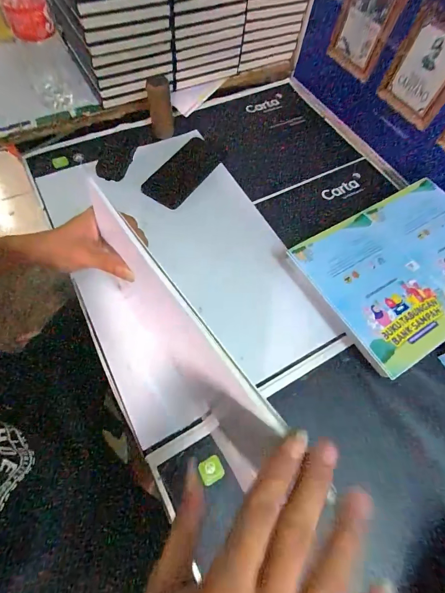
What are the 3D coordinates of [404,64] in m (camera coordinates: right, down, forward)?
(0.333, -0.427, 0.562)

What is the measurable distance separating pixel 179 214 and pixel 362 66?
50.9cm

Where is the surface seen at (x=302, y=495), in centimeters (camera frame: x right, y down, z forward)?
(4.3, 10.7, 18.1)

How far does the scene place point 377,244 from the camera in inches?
19.23

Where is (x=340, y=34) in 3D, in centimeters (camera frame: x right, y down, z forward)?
(23.9, -53.4, 61.6)

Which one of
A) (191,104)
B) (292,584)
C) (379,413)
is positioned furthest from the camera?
(191,104)

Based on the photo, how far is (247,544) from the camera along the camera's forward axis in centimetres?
16.7

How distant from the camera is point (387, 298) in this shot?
17.58 inches

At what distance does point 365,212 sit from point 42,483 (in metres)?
0.575

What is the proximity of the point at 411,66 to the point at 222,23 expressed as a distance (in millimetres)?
351

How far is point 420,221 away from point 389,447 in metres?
0.343

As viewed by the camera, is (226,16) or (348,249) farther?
(226,16)

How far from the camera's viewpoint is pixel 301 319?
1.643ft

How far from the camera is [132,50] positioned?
0.528 metres

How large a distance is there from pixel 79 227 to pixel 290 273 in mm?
329

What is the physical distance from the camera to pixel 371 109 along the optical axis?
637 mm

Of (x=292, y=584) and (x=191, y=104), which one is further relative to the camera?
(x=191, y=104)

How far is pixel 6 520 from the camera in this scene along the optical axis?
13.06 inches

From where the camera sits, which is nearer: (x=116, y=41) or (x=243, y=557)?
(x=243, y=557)

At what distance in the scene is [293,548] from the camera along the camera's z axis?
16.9cm

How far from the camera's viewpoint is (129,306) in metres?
0.451

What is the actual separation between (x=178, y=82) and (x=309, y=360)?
1.933ft

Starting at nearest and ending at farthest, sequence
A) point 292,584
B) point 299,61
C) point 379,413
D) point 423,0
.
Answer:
point 292,584
point 379,413
point 423,0
point 299,61
